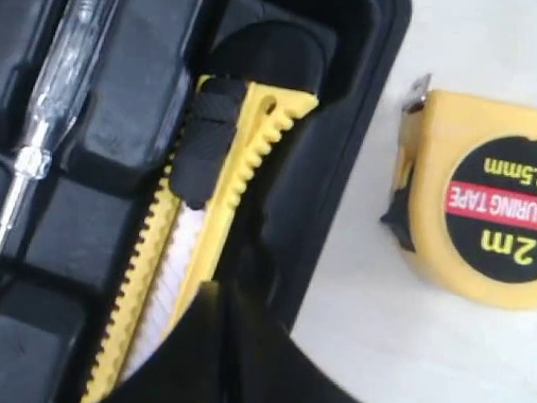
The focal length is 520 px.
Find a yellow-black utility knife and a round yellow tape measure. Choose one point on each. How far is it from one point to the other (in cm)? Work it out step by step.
Yellow-black utility knife: at (213, 174), depth ~ 14.4 cm
Round yellow tape measure: at (487, 211), depth ~ 14.7 cm
Gap across the image ~ 7.7 cm
Depth gap = 14.7 - 14.4 = 0.3 cm
Straight-line distance = sqrt(gap across the image**2 + depth gap**2) = sqrt(7.7**2 + 0.3**2) = 7.7 cm
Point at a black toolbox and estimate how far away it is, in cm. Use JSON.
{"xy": [356, 74], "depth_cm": 14.0}
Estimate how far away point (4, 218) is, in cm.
14.3
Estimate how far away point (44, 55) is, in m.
0.14
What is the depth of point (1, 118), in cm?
14.1
